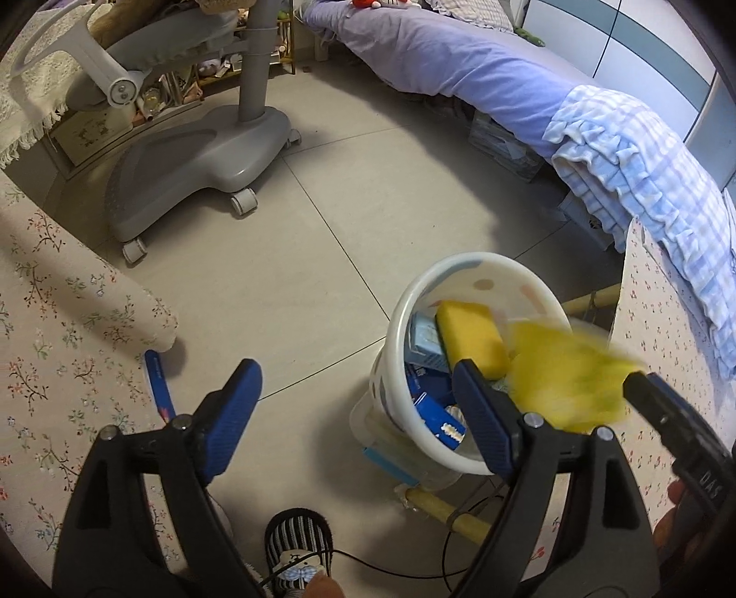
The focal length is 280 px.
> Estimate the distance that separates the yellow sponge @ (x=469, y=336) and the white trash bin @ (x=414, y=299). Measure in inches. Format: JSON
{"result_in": 3.9}
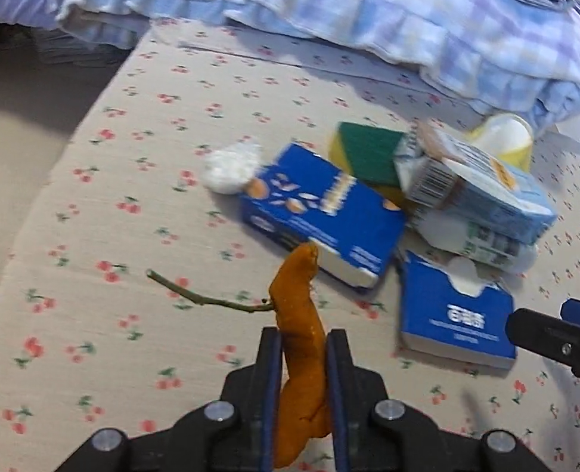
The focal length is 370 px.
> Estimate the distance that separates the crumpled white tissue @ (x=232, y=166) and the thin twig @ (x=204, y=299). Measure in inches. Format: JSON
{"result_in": 3.2}
